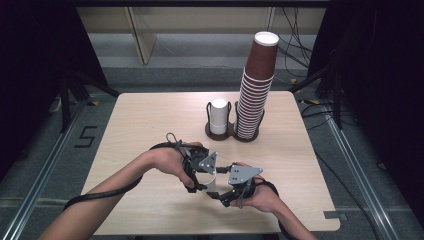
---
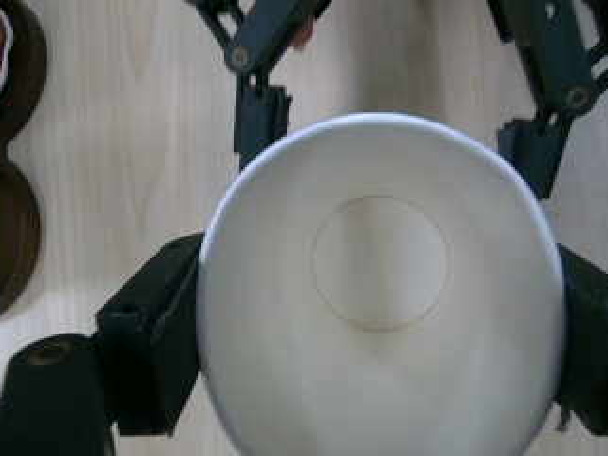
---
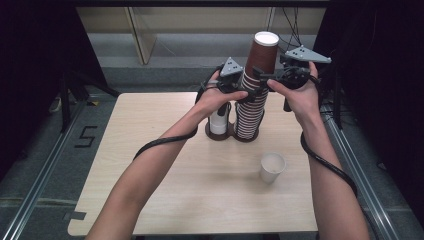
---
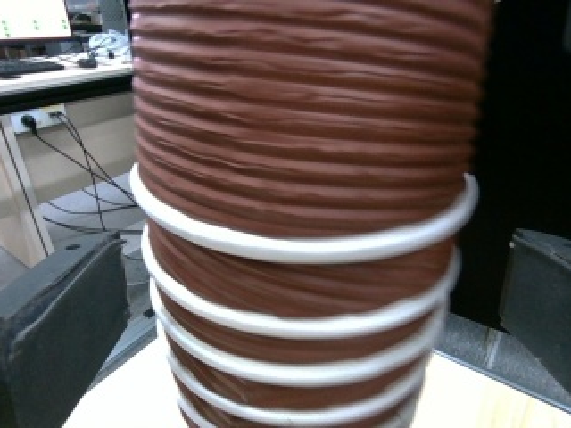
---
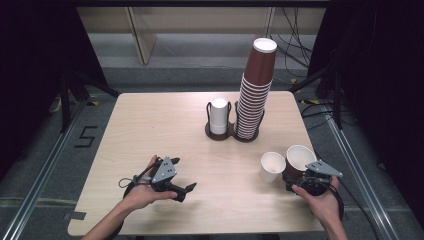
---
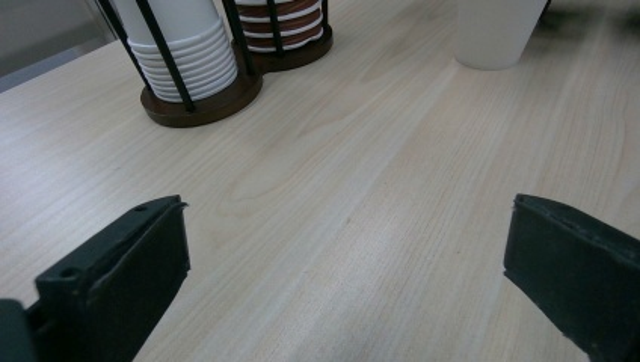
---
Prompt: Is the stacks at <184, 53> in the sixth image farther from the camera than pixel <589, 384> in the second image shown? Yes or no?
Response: Yes.

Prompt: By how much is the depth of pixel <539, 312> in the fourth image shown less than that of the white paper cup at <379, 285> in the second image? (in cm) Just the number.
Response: 3.9

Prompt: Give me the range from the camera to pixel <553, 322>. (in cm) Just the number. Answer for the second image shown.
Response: 7.3

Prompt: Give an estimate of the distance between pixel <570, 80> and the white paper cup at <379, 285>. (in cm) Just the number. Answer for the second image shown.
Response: 7.5

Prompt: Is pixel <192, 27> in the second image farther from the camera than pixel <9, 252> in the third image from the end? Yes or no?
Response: No.

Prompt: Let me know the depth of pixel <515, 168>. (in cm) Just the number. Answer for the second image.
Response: 11.8

